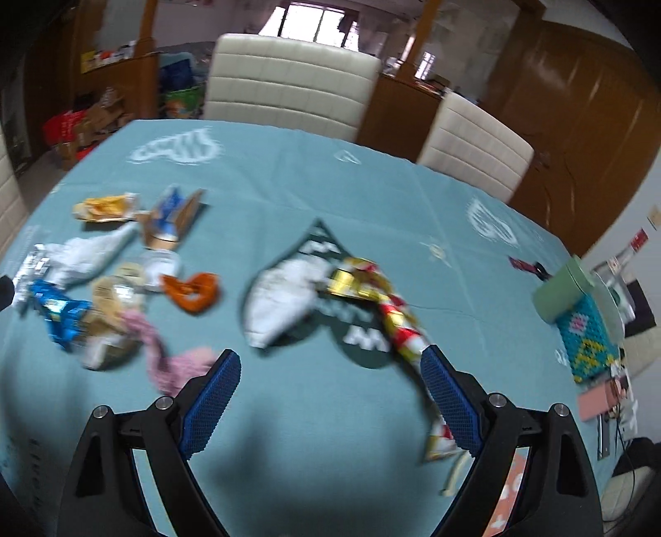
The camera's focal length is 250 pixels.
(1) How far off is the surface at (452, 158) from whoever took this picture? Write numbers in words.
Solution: Sixty-one centimetres
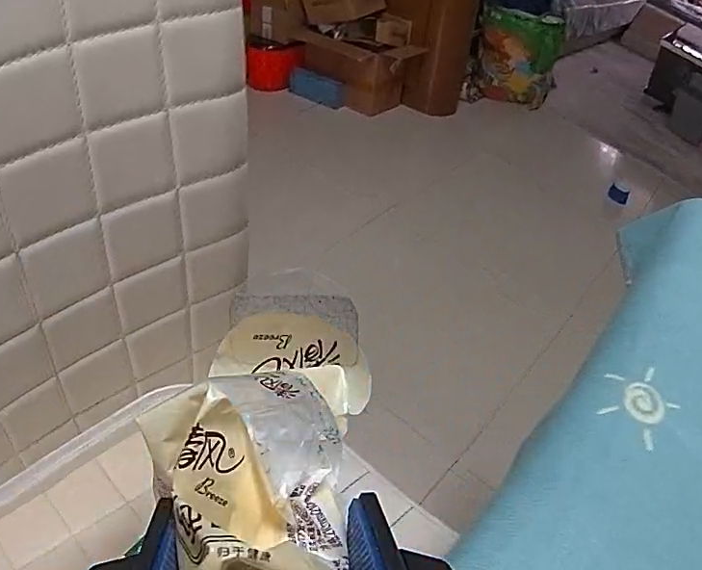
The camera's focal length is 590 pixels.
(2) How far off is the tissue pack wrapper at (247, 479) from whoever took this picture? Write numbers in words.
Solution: Eleven centimetres
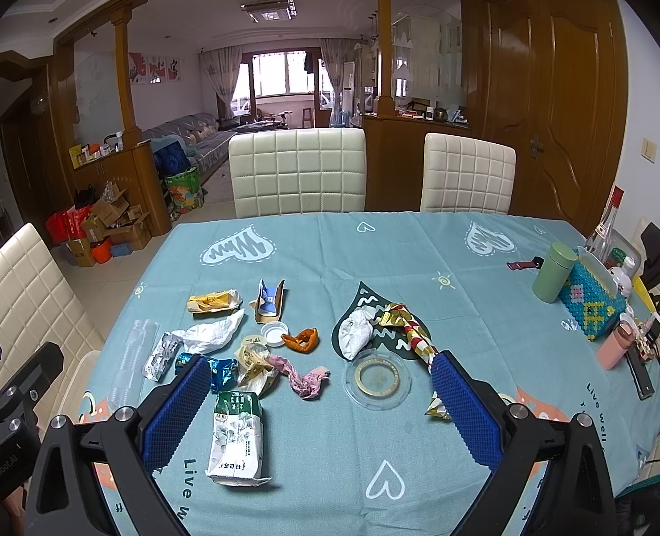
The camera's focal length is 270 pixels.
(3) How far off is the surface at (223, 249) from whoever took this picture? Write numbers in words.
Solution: Fifty-seven centimetres
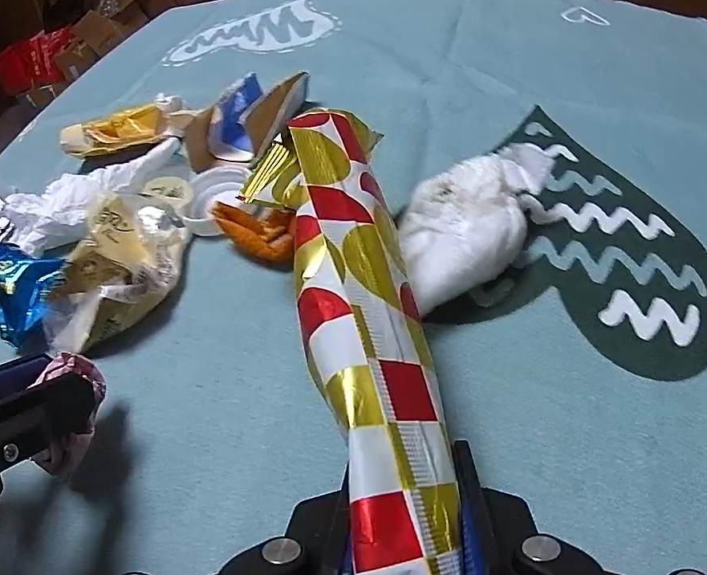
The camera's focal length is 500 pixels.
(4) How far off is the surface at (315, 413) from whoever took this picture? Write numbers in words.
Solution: Sixteen centimetres
